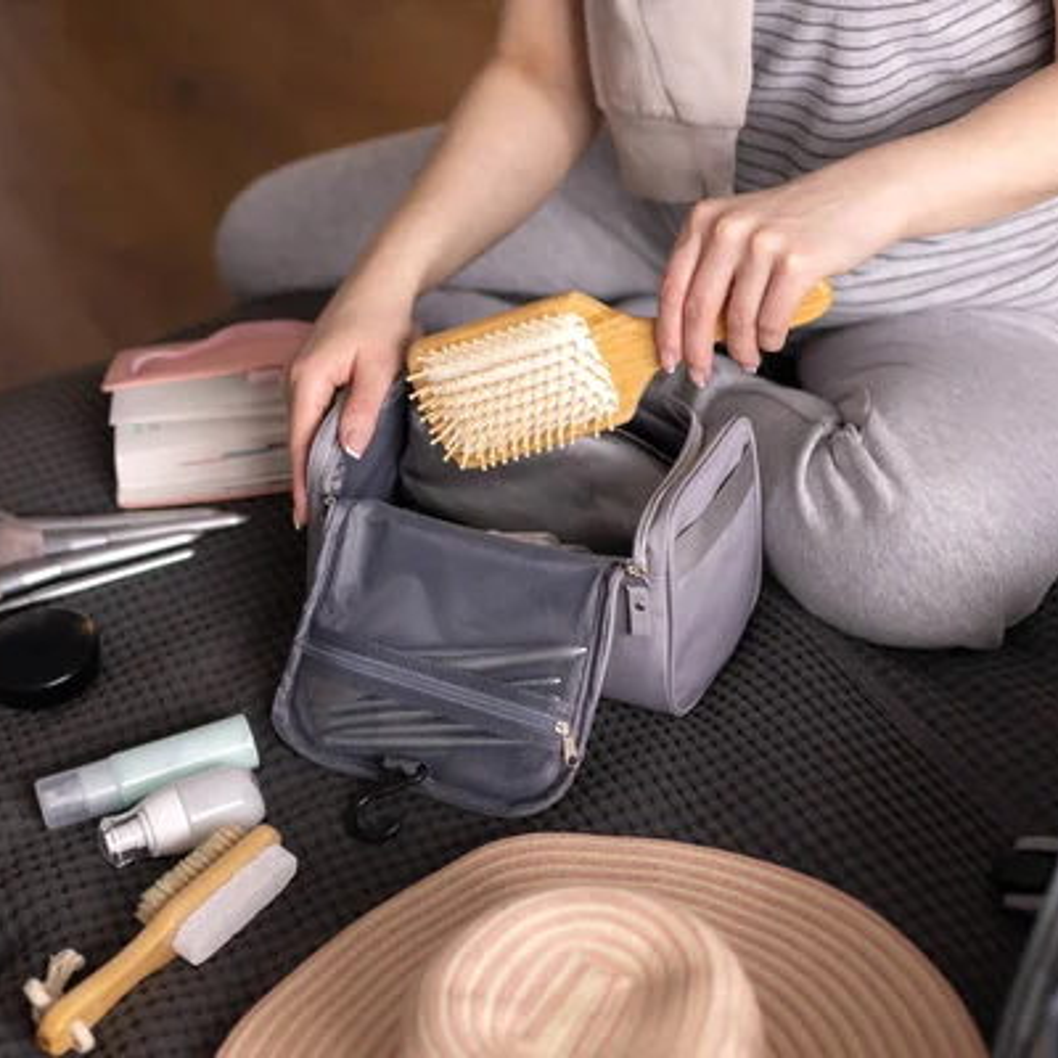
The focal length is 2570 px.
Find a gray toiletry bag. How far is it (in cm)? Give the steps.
Location: (511, 599)
Edge pixels: (279, 689), (760, 503)
Size in pixels = sqrt((760 - 279)**2 + (689 - 503)**2) = 516 px
Physical size ~ 28.6 cm
Distance from the camera = focal length * physical size / size in pixels = 2570 * 28.6 / 516 = 142.4 cm
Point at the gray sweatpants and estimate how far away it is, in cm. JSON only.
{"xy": [845, 448], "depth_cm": 147.5}
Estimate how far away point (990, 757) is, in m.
1.393
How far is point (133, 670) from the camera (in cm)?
154.0
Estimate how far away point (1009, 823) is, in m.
1.354
